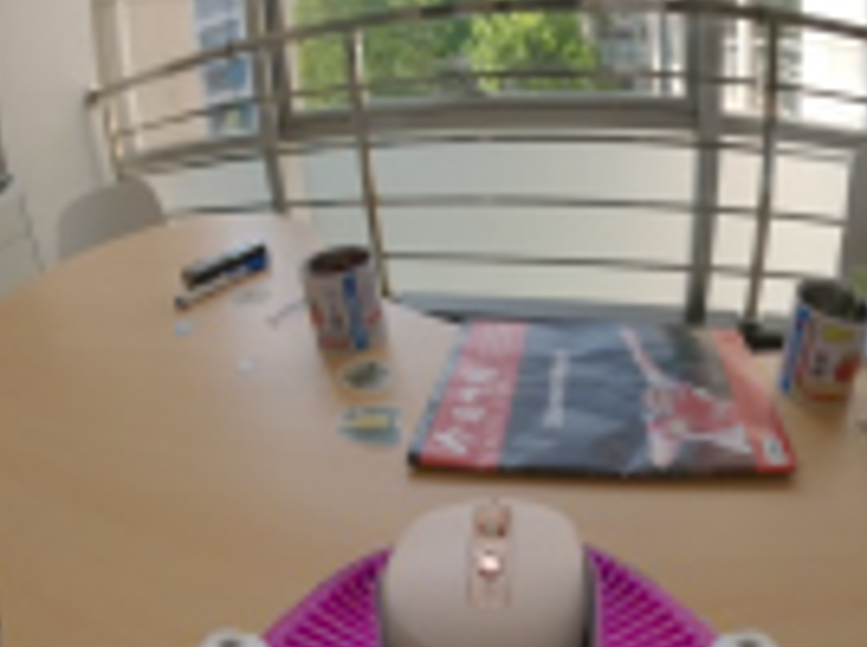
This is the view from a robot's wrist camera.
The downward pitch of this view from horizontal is 28 deg.
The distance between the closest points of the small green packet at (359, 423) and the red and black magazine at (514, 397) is 1.8cm.
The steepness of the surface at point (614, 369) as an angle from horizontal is 1 deg.
